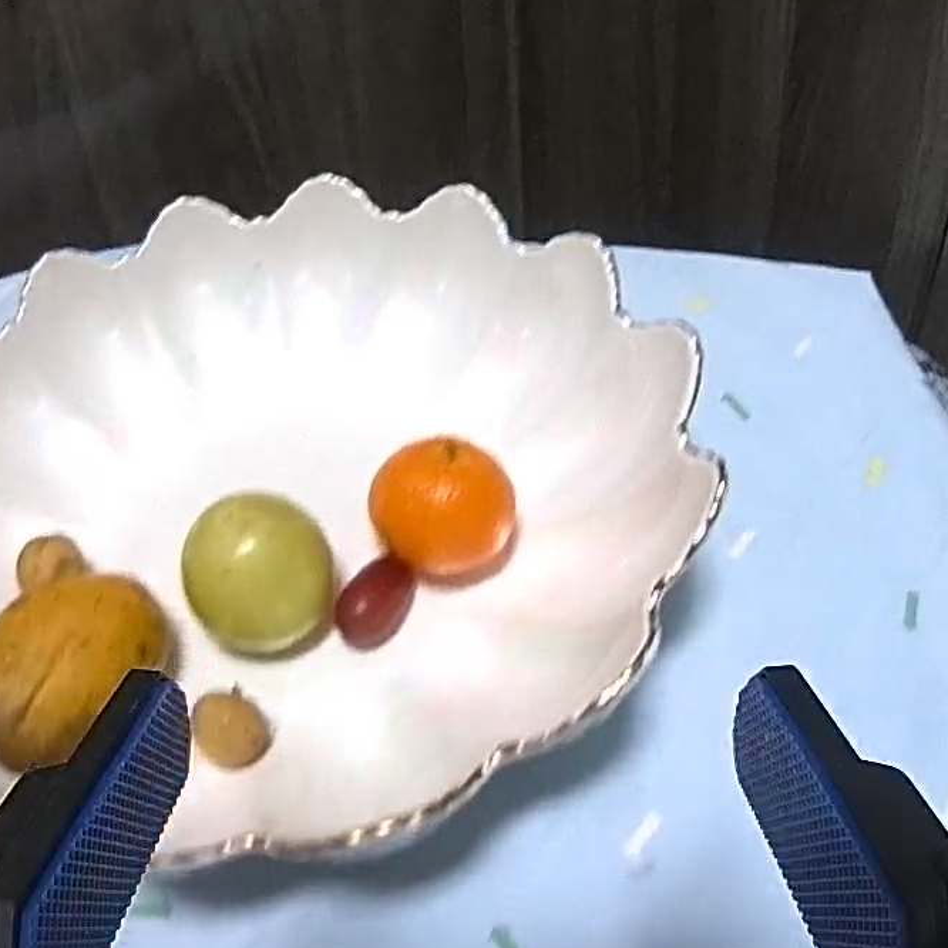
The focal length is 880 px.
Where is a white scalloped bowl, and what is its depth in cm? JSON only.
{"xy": [276, 352], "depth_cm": 35.7}
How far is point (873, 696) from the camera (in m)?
0.242
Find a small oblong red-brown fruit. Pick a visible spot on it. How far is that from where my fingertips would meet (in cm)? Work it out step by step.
Where the fingertips would meet: pixel (465, 686), depth ~ 12.9 cm
Small oblong red-brown fruit: pixel (372, 608), depth ~ 26.3 cm
Ahead = object depth - fingertip depth = 26.3 - 12.9 = 13.4 cm
Right of the fingertips ~ -2.7 cm
Down from the fingertips ~ 1.3 cm
Distance = sqrt(ahead**2 + right**2 + down**2) = sqrt(13.4**2 + (-2.7)**2 + 1.3**2) = 13.7 cm
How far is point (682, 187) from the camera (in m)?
0.536
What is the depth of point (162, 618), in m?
0.255
